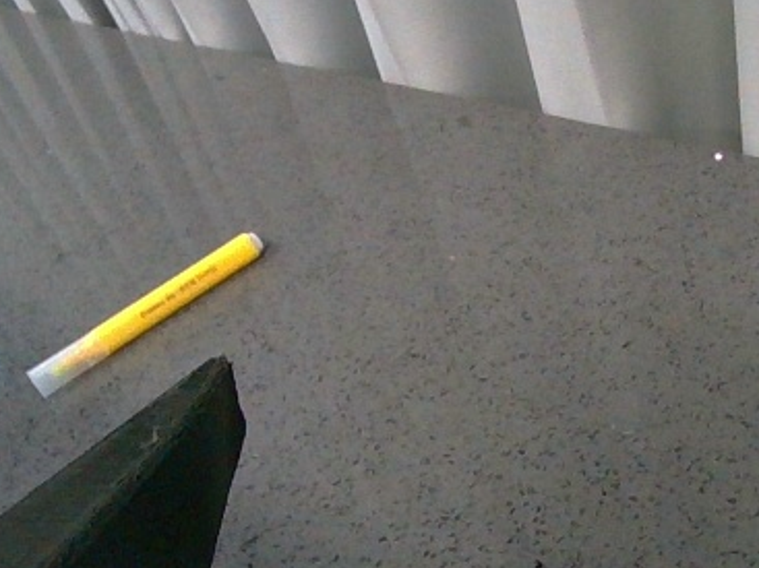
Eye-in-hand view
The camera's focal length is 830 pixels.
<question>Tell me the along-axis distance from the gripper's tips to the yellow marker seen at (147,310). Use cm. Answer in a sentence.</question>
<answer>The axial distance from the jaws to the yellow marker seen at (147,310) is 28 centimeters.</answer>
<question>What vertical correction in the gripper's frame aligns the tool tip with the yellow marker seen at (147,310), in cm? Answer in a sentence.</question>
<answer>The gripper's vertical error to the yellow marker seen at (147,310), expressed in its own frame, is 21 centimeters down.</answer>
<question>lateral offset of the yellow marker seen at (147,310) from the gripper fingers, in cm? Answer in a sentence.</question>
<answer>The left/right gap between the gripper fingers and the yellow marker seen at (147,310) measures 20 centimeters left.</answer>
